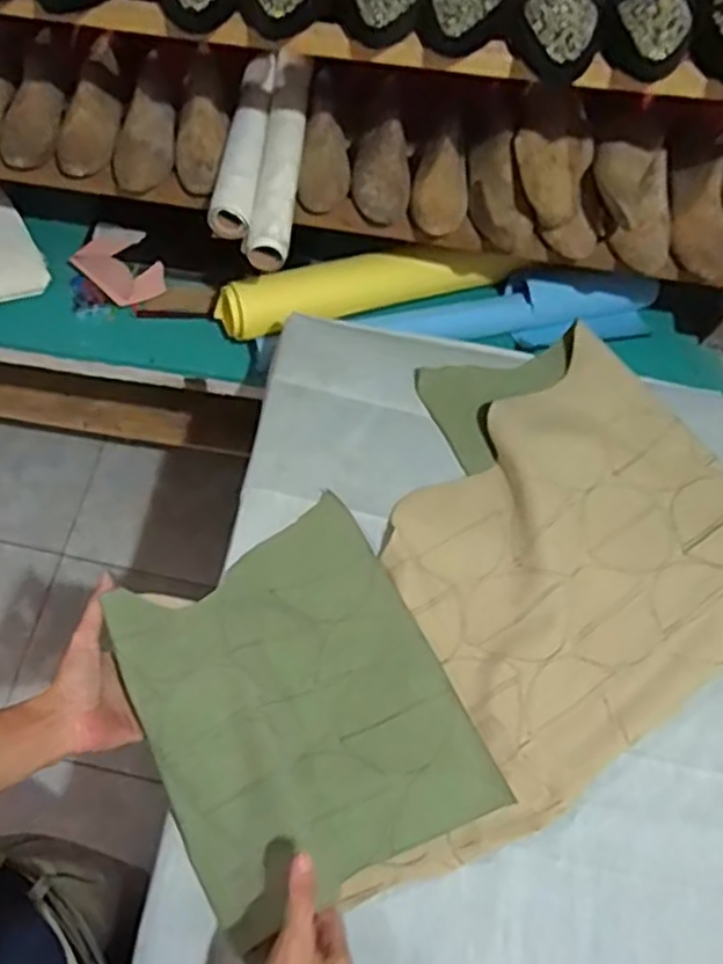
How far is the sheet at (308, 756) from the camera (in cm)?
71.4
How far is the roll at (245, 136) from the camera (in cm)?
101.3
